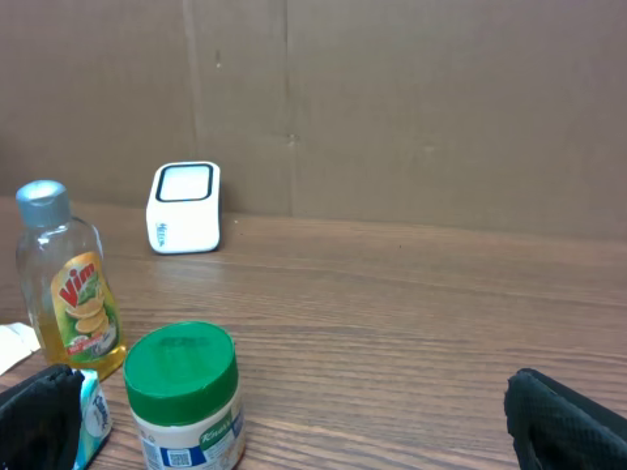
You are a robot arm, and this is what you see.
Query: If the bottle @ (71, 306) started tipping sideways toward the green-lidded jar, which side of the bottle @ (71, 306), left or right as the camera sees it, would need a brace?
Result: right
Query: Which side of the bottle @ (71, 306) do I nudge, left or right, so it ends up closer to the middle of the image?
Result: left
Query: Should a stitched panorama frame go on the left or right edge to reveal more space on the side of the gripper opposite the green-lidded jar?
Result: right
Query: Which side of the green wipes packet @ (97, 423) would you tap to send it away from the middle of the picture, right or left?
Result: right
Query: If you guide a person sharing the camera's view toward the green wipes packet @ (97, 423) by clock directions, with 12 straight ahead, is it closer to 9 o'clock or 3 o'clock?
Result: 9 o'clock
